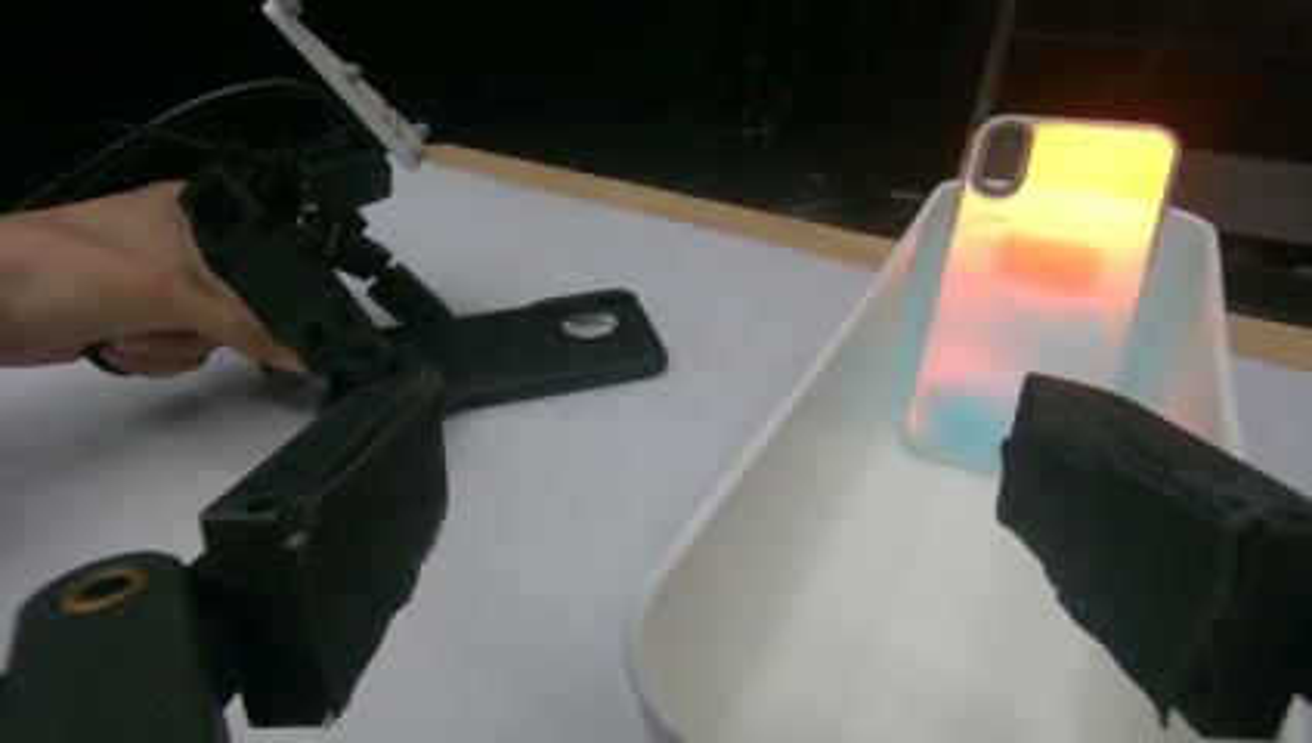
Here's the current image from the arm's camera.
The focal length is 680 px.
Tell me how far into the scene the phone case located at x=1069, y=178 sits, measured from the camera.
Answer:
26.7 cm
